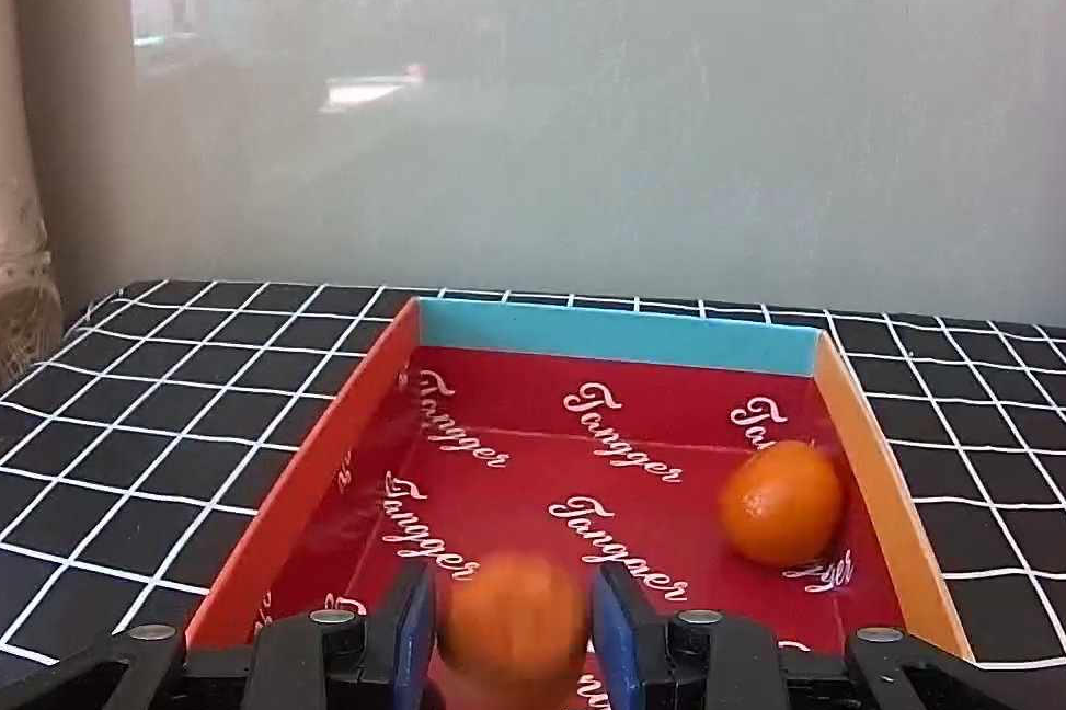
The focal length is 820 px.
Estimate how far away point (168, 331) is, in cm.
44.0
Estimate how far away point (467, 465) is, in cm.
31.9
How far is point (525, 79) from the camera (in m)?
0.48
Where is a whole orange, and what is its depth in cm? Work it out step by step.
Pixel: (779, 516)
Opposite edges: (762, 567), (802, 440)
Size in the image = sqrt((802 - 762)^2 + (567 - 440)^2) = 133 px
True size: about 4.3 cm
Depth = focal length * true size / size in the image = 820 * 4.3 / 133 = 26.5 cm
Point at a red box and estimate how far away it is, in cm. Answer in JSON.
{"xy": [890, 492], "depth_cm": 21.2}
